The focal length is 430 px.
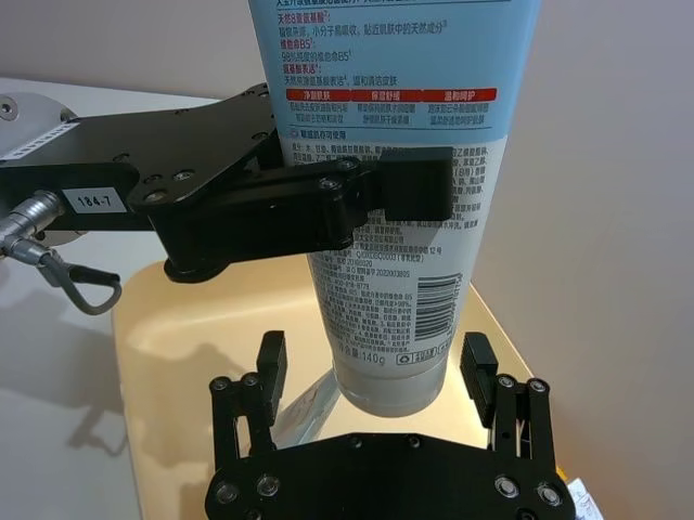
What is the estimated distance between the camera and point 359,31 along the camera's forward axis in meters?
0.079

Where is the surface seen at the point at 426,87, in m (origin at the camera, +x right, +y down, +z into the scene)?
(0.015, -0.034, 0.083)

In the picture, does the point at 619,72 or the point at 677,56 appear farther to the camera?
the point at 619,72

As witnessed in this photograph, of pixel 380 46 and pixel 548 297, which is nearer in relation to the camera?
pixel 380 46

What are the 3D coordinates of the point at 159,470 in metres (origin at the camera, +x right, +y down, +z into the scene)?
(-0.140, 0.157, 0.314)

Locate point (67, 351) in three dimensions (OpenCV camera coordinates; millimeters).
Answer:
(-205, 67, 308)

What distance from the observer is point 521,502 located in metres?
0.103

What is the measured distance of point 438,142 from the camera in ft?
0.295

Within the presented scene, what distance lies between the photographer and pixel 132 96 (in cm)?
60.2

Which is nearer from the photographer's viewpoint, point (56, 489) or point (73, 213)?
point (73, 213)

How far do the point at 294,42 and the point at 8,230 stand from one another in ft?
0.291

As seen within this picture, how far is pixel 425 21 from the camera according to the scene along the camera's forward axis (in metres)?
0.076

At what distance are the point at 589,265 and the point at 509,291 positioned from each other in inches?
3.41

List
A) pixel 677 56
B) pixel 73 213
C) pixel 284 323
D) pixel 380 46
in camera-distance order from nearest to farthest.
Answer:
pixel 380 46
pixel 73 213
pixel 677 56
pixel 284 323

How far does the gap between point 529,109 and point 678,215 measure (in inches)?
6.03

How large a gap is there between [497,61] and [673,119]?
0.987ft

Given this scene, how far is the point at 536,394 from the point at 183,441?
0.292 m

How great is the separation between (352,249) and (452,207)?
2.7 centimetres

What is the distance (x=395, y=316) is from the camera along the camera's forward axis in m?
0.119

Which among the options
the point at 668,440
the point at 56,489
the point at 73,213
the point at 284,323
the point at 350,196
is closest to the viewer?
the point at 350,196

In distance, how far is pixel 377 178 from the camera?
10.5cm

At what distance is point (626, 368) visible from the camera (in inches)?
13.42

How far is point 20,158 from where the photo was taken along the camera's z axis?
4.74 inches
